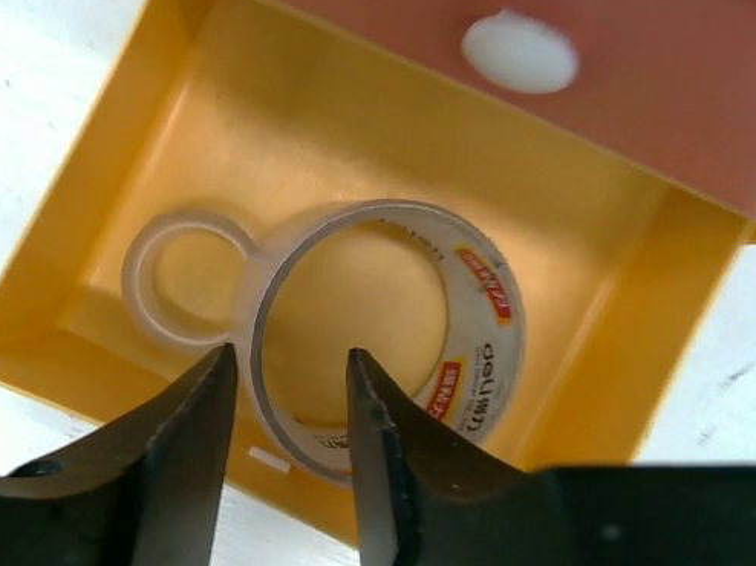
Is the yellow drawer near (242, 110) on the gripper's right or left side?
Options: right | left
left
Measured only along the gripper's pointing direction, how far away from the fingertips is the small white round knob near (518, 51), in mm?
22 millimeters
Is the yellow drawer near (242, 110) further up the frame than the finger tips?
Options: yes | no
yes
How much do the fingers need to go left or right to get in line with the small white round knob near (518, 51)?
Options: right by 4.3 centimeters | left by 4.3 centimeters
right by 4.3 centimeters
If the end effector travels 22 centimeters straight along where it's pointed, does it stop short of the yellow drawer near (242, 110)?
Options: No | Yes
No
